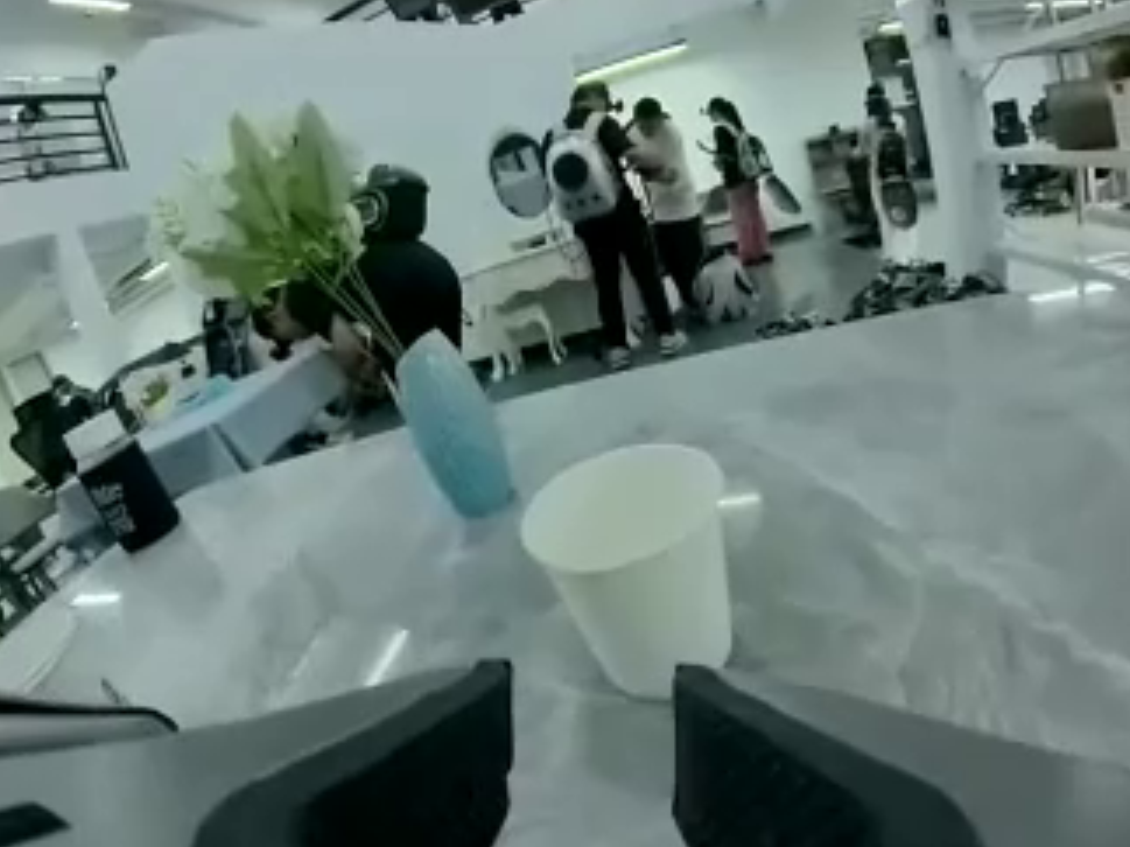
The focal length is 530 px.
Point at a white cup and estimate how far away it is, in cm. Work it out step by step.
Pixel: (627, 540)
Opposite edges: (571, 613), (718, 518)
Size in the image = sqrt((718 - 571)^2 + (613 - 518)^2) = 175 px
Physical size ≈ 5.6 cm
Depth = focal length * physical size / size in the image = 530 * 5.6 / 175 = 17.0 cm
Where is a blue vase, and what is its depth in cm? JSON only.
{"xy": [442, 404], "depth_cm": 32.5}
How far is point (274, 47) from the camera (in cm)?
296.7
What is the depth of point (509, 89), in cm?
318.9
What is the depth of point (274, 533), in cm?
43.0
